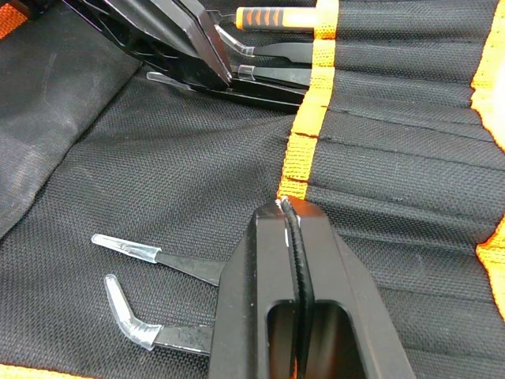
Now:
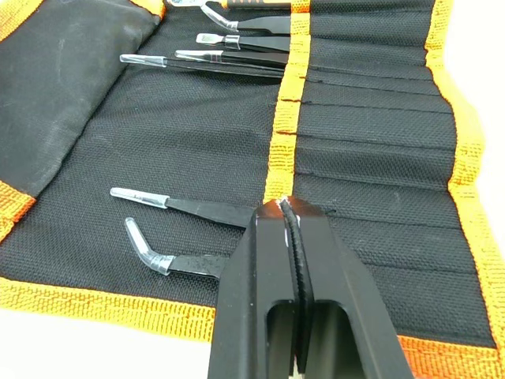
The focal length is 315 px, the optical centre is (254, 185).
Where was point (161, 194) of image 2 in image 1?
[151, 246]
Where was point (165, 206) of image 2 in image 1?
[155, 261]
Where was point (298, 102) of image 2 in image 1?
[315, 138]
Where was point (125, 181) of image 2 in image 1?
[109, 225]
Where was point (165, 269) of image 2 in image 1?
[149, 343]
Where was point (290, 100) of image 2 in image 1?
[306, 135]
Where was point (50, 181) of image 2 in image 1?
[21, 221]
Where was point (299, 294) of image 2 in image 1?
on the gripper
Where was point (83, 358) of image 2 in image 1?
out of view
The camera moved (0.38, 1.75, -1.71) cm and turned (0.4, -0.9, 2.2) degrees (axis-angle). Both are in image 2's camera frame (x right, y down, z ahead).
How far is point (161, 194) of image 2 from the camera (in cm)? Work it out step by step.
Same point in image 1: (151, 246)
Lens distortion: small
Corrected for the turn = (151, 246) rotated by (-0.4, 0.9, -2.2) degrees = (159, 252)
Disparity in y = 252 - 194 = 58 px
Pixels from centre = 252 - 185 = 67 px
Depth = (focal length * move down - pixels from centre * move ahead) / disparity = (315 * 1.75 - 67 * (-1.71)) / 58 = (551.25 - (-114.57)) / 58 = 665.82 / 58 = 11.5 cm
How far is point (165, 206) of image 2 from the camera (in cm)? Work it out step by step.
Same point in image 1: (155, 261)
Lens distortion: small
Corrected for the turn = (155, 261) rotated by (-0.4, 0.9, -2.2) degrees = (163, 267)
Disparity in y = 267 - 206 = 61 px
Pixels from centre = 267 - 185 = 82 px
Depth = (focal length * move down - pixels from centre * move ahead) / disparity = (315 * 1.75 - 82 * (-1.71)) / 61 = (551.25 - (-140.22)) / 61 = 691.47 / 61 = 11.3 cm
